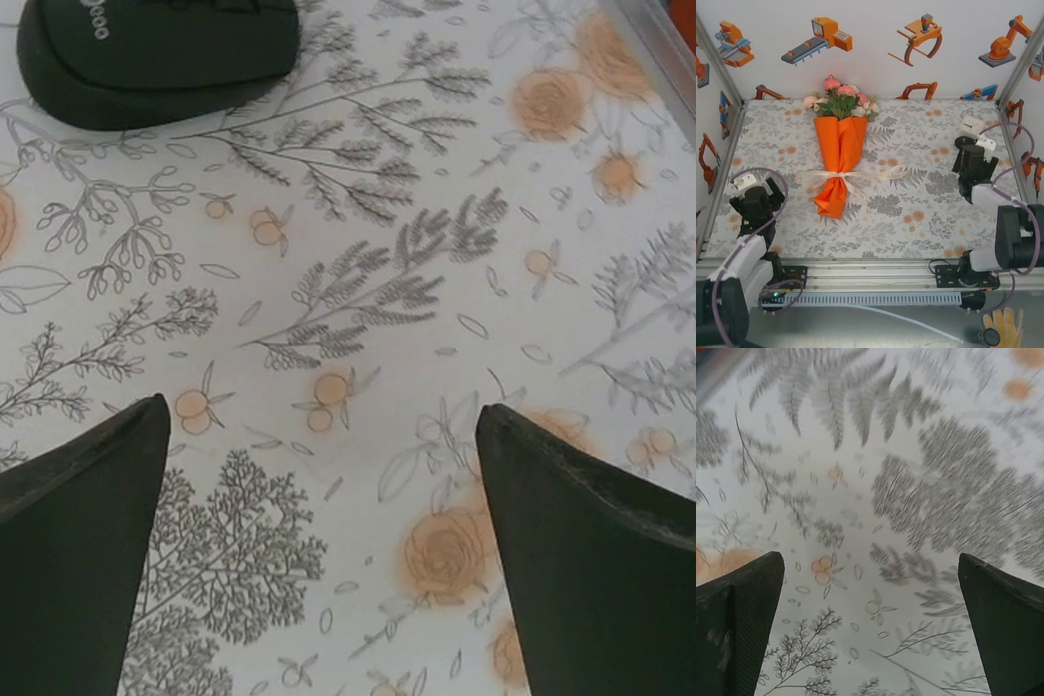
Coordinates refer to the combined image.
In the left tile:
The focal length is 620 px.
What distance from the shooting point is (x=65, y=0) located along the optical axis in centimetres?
19.8

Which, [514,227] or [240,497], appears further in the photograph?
[514,227]

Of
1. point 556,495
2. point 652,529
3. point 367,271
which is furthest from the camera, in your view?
point 367,271

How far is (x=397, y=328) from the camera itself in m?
0.22

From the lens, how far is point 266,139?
22.7 cm

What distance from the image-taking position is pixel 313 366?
216 mm

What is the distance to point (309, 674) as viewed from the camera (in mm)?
200

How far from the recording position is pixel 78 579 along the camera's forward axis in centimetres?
9.7

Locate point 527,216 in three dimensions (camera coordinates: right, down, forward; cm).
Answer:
(6.7, -4.9, 23.3)

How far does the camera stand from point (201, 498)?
0.20 metres

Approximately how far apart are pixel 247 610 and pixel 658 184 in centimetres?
21.6

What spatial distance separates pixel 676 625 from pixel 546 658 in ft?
0.15

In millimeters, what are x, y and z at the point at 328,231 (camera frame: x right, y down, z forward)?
(-7, -42, 224)

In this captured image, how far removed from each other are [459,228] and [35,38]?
15.8 centimetres

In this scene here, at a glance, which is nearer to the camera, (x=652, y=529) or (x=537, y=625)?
(x=652, y=529)

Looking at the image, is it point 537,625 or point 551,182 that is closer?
point 537,625

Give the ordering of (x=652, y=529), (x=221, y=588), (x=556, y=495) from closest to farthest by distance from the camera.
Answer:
(x=652, y=529) → (x=556, y=495) → (x=221, y=588)

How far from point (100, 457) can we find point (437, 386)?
0.14 m

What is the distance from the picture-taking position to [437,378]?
21.9 centimetres

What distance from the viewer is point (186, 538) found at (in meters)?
0.20

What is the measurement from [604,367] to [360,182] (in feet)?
0.36

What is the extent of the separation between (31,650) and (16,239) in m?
0.17

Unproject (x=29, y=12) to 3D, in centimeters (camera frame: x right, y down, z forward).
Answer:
(-10.5, -11.1, 19.9)
